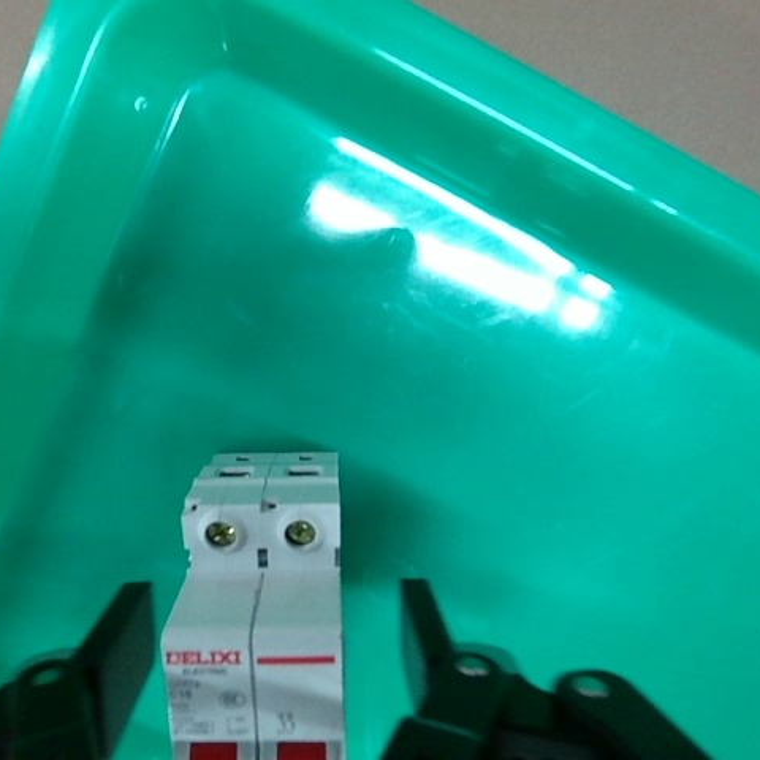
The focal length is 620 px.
Euclidean distance to the circuit breaker from fingertips ... 38 millimetres
